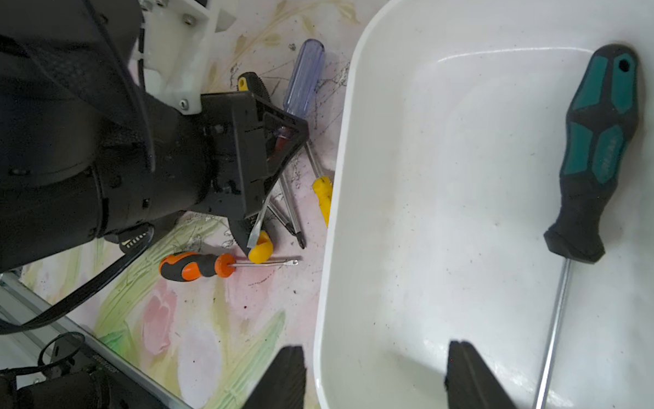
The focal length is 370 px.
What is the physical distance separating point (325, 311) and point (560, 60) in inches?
7.86

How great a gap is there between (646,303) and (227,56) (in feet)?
1.270

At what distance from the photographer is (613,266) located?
189mm

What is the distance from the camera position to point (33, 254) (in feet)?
0.554

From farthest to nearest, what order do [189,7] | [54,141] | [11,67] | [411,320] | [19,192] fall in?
[411,320] > [189,7] > [19,192] > [54,141] > [11,67]

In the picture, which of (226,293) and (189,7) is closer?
(189,7)

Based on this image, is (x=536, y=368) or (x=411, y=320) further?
(x=411, y=320)

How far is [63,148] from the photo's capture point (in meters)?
0.136

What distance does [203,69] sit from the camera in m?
0.213

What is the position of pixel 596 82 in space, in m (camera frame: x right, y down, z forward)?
(0.141, -0.059, 0.172)

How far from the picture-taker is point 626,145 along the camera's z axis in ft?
0.557

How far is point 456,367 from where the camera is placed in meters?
0.091

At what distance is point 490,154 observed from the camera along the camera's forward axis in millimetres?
228

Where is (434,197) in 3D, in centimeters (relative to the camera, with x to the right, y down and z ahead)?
(7.5, -0.5, 24.9)

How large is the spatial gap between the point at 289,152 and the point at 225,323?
16.7 centimetres

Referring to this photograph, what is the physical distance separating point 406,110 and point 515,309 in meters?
0.140

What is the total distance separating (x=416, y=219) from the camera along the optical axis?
0.256 m

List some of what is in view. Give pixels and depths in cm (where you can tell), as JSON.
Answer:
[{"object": "clear blue screwdriver", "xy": [306, 71]}, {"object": "green-handled screwdriver", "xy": [597, 150], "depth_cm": 17.1}]
